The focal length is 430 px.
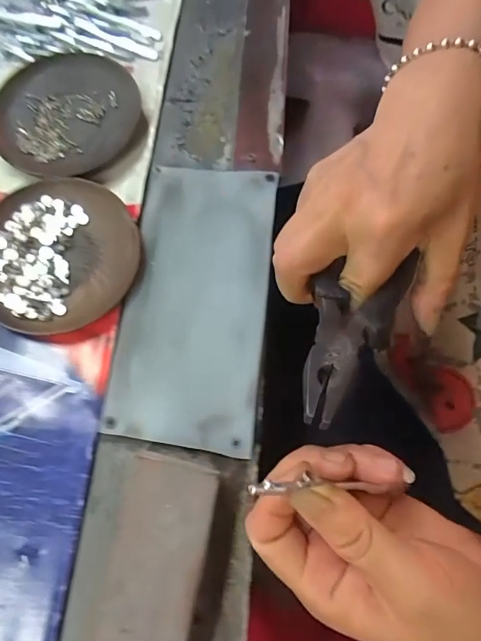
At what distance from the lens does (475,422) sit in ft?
1.06

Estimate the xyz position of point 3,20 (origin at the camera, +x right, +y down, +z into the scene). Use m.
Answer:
(-0.212, -0.267, 0.353)

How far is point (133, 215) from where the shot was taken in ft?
1.01

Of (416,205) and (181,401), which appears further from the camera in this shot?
(181,401)

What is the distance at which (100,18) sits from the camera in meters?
0.35

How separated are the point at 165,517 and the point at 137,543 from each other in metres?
0.02

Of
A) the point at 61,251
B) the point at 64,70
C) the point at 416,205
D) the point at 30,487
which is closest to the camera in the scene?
the point at 416,205

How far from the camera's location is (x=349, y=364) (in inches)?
8.31

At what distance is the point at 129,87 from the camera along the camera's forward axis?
0.33 meters

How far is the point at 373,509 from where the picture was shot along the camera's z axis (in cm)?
23.2

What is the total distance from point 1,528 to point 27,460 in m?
0.04

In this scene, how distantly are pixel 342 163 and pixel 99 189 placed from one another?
169mm

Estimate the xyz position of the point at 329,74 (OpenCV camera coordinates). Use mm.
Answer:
(207, -597, 1052)

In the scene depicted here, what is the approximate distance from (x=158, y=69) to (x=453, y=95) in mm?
232

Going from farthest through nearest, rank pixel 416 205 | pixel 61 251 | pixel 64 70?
pixel 64 70 > pixel 61 251 > pixel 416 205

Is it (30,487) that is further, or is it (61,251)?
(61,251)

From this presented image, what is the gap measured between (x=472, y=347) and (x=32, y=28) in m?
0.44

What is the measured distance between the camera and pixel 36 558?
24.3 centimetres

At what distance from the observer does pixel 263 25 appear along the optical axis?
1.217ft

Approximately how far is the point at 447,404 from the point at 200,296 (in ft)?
0.65

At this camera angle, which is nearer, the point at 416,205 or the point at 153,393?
the point at 416,205

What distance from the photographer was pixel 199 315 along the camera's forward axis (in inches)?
10.95

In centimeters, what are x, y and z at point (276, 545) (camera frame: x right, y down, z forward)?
(1.5, 10.1, 20.0)
